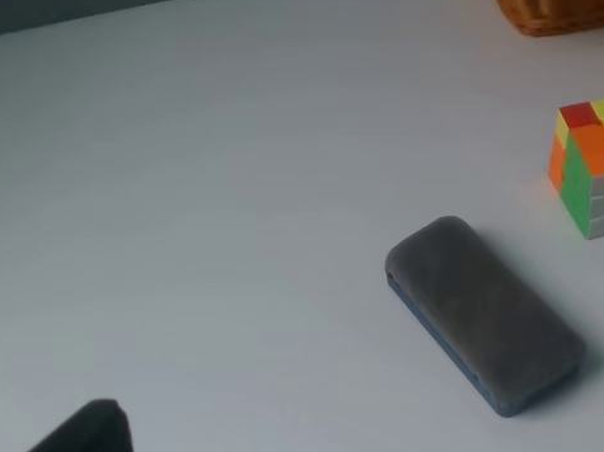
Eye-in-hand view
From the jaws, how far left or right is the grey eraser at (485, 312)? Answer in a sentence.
The left/right gap between the gripper fingers and the grey eraser at (485, 312) measures 7.1 centimeters right.
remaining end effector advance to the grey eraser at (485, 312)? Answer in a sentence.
The remaining forward travel before the fingers are even with the grey eraser at (485, 312) is 25.4 centimeters.
